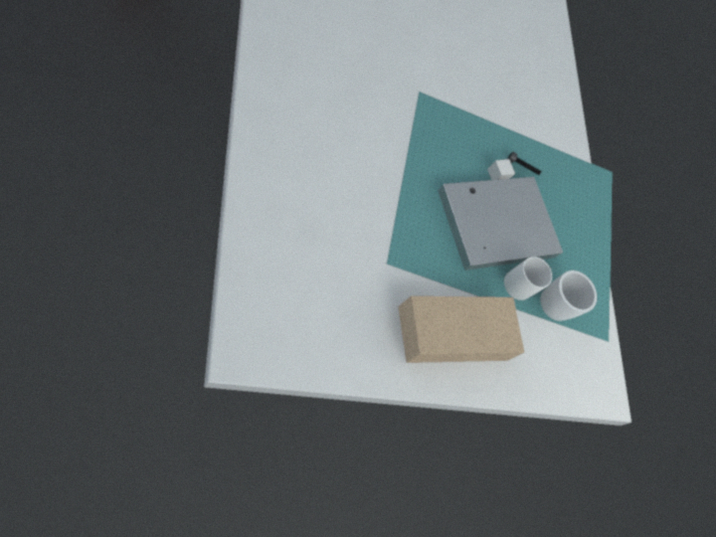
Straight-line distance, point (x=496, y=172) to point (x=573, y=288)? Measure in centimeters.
Roughly 22.9cm.
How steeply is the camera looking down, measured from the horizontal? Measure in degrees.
Roughly 59°.
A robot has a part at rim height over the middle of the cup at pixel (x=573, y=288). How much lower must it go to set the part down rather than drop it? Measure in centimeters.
Roughly 5.2cm.
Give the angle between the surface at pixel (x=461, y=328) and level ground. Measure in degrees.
Roughly 0°.
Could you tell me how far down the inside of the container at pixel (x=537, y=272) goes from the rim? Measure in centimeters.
Roughly 5.1cm.
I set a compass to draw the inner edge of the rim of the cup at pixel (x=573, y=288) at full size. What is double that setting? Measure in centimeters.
Roughly 6.0cm.
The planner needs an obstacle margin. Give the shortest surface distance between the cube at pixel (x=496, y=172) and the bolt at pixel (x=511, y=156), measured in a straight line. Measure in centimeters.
Roughly 1.8cm.
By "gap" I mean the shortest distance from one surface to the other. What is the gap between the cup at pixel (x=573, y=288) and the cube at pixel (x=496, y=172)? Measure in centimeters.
Roughly 19.2cm.
